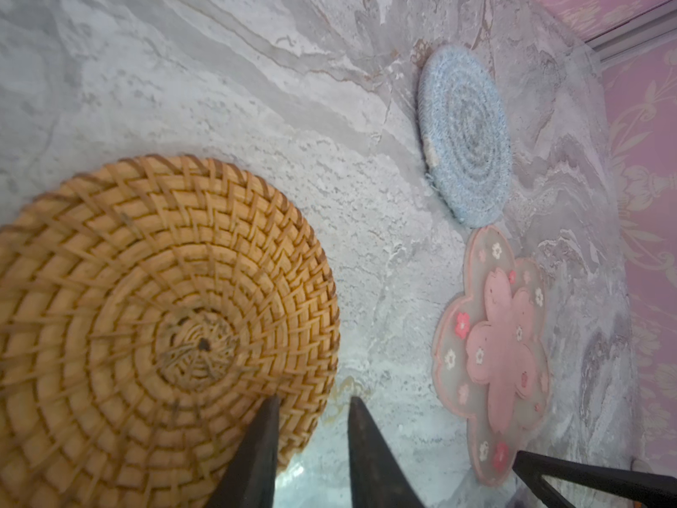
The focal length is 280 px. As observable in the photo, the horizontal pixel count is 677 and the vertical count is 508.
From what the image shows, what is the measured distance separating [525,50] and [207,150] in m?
0.31

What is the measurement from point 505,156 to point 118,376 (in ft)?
0.83

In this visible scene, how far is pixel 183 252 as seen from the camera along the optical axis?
3.18 inches

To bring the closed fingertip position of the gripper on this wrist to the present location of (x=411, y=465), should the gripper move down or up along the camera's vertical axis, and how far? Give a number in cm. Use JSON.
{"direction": "down", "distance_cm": 5.0}

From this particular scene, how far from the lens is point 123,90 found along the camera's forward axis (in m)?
0.08

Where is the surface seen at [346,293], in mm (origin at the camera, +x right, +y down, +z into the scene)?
(3, 16, 128)

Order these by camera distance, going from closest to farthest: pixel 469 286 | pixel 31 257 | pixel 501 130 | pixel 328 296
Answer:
pixel 31 257 < pixel 328 296 < pixel 469 286 < pixel 501 130

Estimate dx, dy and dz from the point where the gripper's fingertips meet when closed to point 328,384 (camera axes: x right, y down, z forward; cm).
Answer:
(0.5, -0.2, 1.5)

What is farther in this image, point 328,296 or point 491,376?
point 491,376

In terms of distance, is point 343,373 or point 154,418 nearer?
point 154,418

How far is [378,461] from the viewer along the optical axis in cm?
6.8

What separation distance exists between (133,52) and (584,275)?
1.391ft

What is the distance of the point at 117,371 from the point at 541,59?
1.313 ft

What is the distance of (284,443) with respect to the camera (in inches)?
3.94

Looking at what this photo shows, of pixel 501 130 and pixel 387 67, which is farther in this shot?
pixel 501 130

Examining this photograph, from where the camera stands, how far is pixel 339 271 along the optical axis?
0.414ft

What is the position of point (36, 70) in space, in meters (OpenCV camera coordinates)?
(-0.079, -0.045, 0.067)

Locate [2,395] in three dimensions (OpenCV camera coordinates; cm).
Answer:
(-7.4, 2.9, 5.7)

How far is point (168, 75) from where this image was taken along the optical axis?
87 mm

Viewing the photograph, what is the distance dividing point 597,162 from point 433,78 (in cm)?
35.7

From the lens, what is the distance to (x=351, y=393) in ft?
0.41

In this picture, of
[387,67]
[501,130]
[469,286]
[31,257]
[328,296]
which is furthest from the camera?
[501,130]

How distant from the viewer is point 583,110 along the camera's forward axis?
374 millimetres

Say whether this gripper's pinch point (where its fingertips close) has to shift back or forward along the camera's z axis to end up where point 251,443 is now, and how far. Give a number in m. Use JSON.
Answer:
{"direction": "back", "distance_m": 0.024}

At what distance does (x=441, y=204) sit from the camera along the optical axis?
0.586 feet

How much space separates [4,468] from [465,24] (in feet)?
0.97

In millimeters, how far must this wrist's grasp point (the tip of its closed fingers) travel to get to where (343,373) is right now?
31
